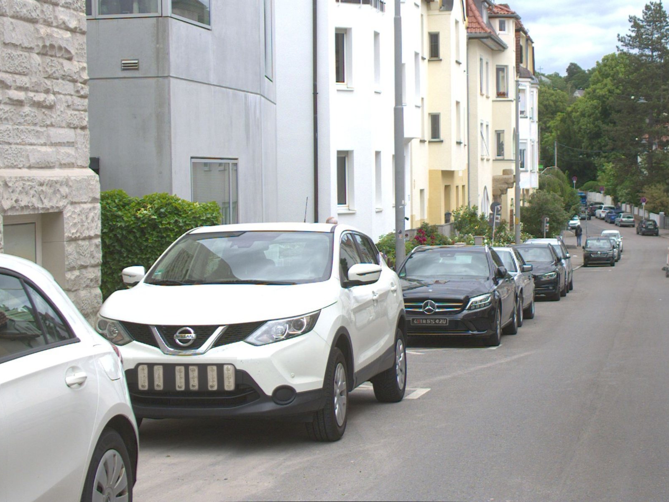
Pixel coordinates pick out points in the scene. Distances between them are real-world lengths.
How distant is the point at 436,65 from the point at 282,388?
46.8 m

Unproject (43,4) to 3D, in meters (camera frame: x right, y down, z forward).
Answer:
(-2.92, -2.46, 14.41)

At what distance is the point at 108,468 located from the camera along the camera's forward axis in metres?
5.90

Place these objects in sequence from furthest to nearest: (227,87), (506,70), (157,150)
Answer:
1. (506,70)
2. (227,87)
3. (157,150)

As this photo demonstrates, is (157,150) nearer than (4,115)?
No

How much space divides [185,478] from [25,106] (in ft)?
20.4

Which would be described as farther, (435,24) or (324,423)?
(435,24)

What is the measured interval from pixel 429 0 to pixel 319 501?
3992cm

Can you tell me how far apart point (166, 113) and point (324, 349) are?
1324 centimetres

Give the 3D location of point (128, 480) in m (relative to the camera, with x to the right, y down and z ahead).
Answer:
(-0.88, 0.97, 6.14)

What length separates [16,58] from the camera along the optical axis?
543 inches

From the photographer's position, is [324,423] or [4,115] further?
[4,115]

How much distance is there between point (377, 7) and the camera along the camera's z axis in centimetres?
3726

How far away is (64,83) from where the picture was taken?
14.9m

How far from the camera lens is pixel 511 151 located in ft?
242

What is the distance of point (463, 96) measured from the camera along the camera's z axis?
56.7 m

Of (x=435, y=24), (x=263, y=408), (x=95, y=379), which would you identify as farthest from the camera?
(x=435, y=24)

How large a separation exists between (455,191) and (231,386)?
49921mm

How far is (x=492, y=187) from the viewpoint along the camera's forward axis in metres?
69.4

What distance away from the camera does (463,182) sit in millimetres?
59826

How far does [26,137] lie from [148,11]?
13.9 m

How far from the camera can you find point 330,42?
36.0m

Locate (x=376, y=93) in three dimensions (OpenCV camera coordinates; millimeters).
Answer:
(1096, -4063, 37280)
